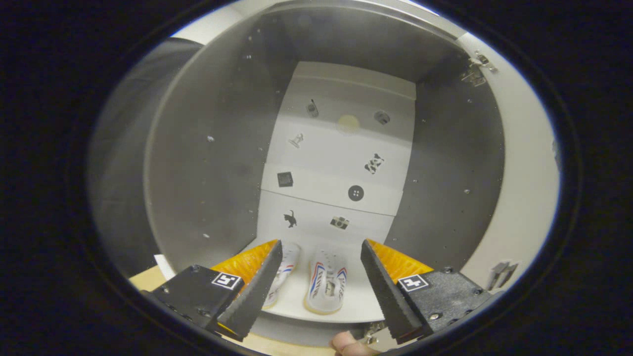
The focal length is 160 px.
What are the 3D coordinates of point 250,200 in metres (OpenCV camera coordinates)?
(-0.161, 0.042, 0.342)

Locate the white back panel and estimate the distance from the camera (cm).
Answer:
(336,163), 36.6 cm

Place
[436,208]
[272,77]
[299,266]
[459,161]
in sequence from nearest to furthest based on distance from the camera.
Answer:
[459,161] → [436,208] → [272,77] → [299,266]

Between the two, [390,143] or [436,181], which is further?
[390,143]

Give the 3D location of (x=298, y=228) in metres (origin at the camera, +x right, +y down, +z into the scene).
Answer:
(-0.057, 0.125, 0.384)

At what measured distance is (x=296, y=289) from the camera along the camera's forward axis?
24.9cm

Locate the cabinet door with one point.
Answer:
[524,183]

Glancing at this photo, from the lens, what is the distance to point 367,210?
1.206ft

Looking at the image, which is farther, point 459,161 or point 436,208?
point 436,208

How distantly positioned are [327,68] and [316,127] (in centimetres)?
22.9

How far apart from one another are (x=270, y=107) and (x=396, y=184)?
1.170 ft

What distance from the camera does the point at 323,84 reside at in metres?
0.35

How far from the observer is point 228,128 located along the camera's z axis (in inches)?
8.04

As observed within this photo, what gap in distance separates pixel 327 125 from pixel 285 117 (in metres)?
0.11

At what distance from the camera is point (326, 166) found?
36.8 centimetres

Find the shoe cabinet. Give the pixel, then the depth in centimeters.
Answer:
(207,163), 18.2 centimeters

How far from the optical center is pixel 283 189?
37.9 centimetres

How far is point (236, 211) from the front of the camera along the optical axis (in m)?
0.28

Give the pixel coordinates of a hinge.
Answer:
[477, 69]

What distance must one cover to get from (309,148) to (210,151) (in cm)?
22.8

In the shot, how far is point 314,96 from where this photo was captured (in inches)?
14.11
